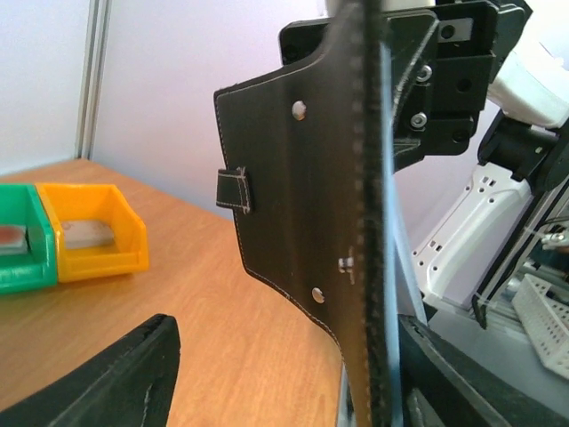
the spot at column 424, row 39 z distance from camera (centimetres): 13
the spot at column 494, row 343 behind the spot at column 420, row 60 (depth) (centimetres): 56
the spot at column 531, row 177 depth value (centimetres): 41
